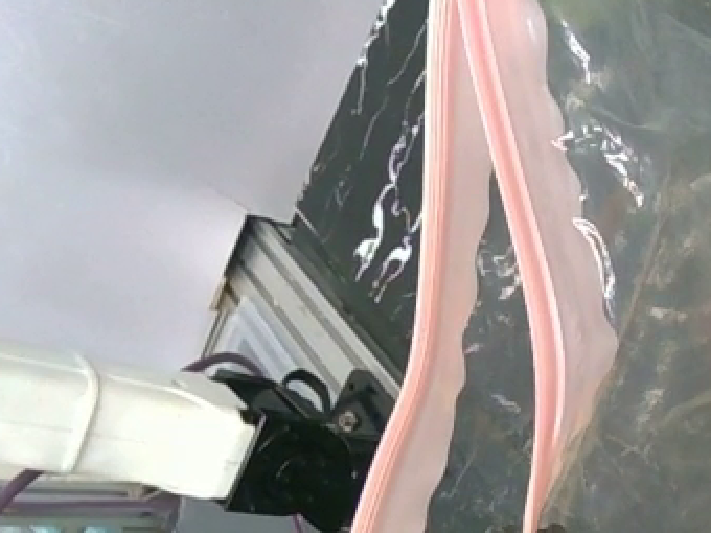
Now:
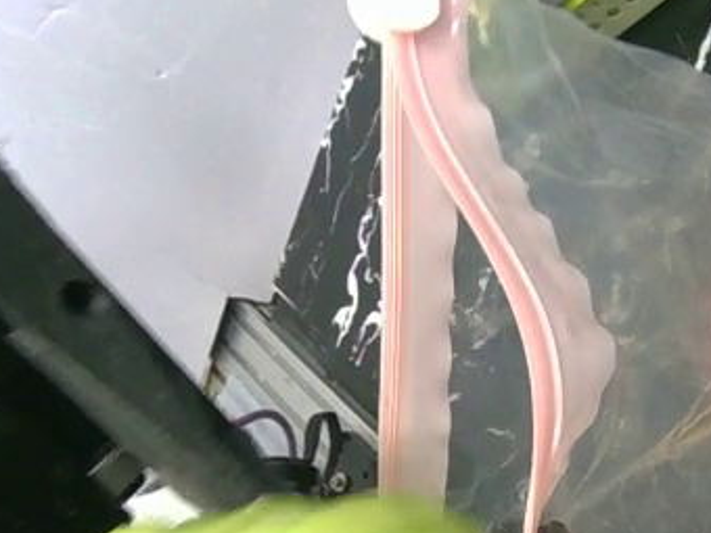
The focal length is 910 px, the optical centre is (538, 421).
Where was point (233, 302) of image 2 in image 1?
[252, 220]
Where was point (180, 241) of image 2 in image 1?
[202, 152]
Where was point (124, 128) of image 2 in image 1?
[150, 26]
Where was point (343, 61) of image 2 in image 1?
out of view
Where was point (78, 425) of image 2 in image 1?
moved
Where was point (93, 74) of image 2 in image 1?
out of view
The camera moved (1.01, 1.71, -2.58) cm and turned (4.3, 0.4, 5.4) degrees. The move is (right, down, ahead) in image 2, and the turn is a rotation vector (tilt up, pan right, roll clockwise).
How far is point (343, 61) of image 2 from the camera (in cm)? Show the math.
Match in image 1: out of view, so can't triangulate
Depth by eye ~ 78.5 cm
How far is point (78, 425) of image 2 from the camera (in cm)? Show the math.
Match in image 1: it moved, so can't triangulate
Depth by eye ~ 21.4 cm
